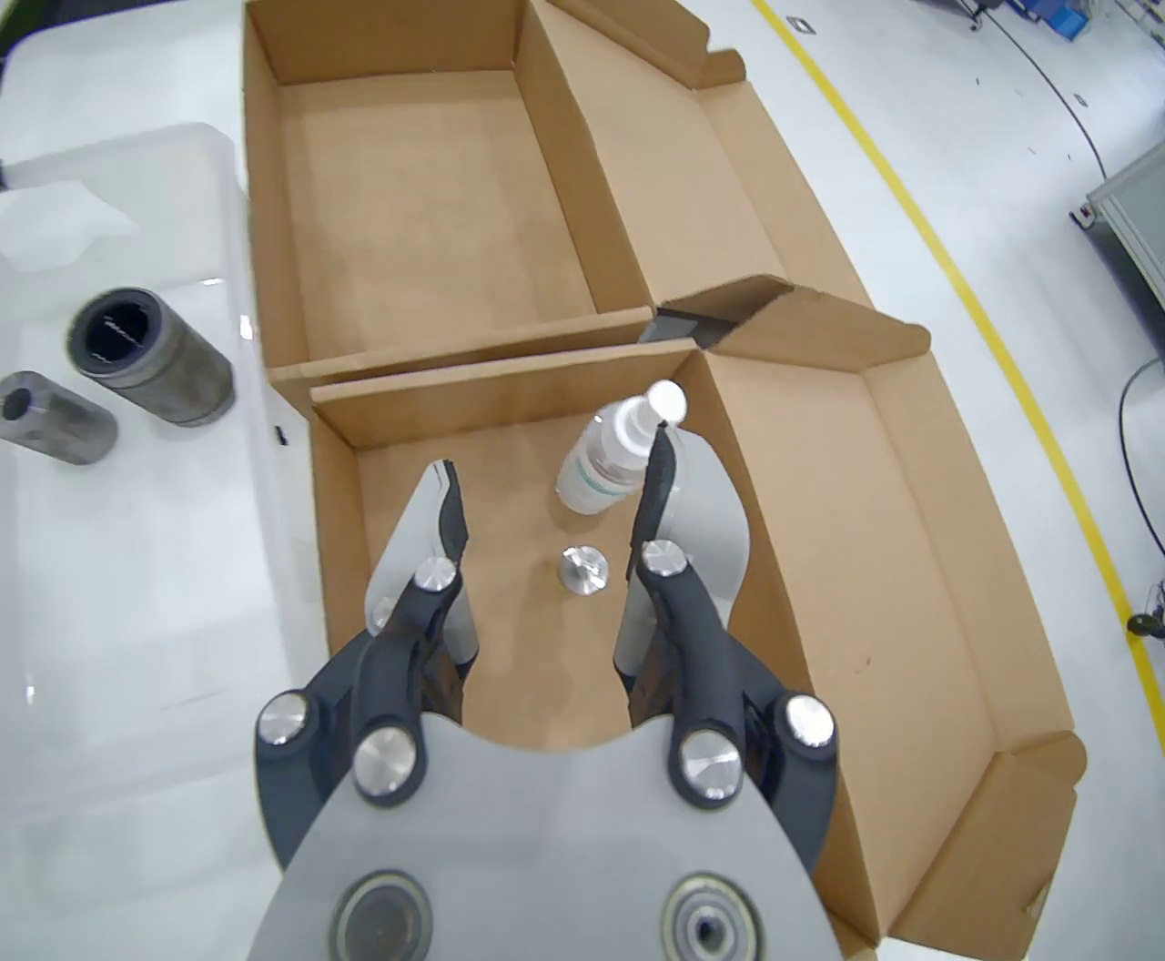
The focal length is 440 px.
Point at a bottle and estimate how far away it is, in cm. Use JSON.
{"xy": [610, 455], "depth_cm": 18.7}
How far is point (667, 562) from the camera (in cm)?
8.9
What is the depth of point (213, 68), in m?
0.337
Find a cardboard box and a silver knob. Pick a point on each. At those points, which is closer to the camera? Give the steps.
Cardboard box: at (846, 565), depth ≈ 25.4 cm
Silver knob: at (582, 569), depth ≈ 22.4 cm
Depths: 22.4 < 25.4
Closer to the camera: silver knob
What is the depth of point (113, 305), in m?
0.206
